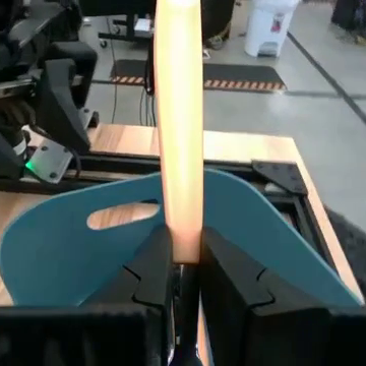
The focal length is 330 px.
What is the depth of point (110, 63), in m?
2.713
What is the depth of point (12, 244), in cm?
21.4
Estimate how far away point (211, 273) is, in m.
0.085
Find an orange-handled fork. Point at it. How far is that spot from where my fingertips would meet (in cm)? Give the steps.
Where the fingertips would meet: at (184, 239), depth ≈ 10.9 cm
Orange-handled fork: at (179, 122), depth ≈ 9.6 cm
Forward = object depth - fingertip depth = 9.6 - 10.9 = -1.3 cm
Right of the fingertips ≈ -0.3 cm
Down from the fingertips ≈ -3.6 cm
Distance = √(forward² + right² + down²) = √((-1.3)² + (-0.3)² + (-3.6)²) = 3.8 cm
